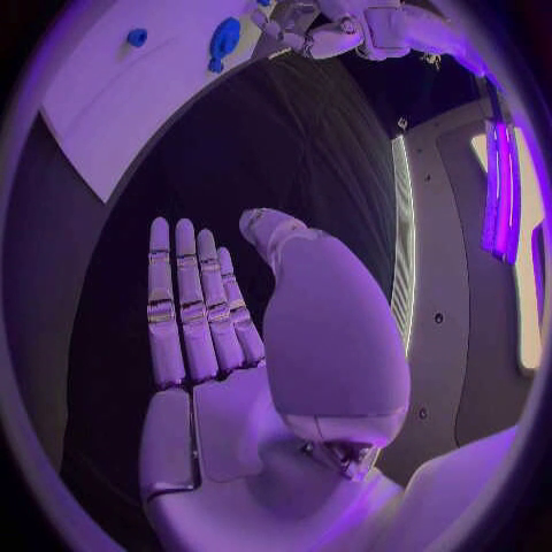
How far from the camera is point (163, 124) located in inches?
5.86

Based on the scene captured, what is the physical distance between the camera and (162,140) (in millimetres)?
163
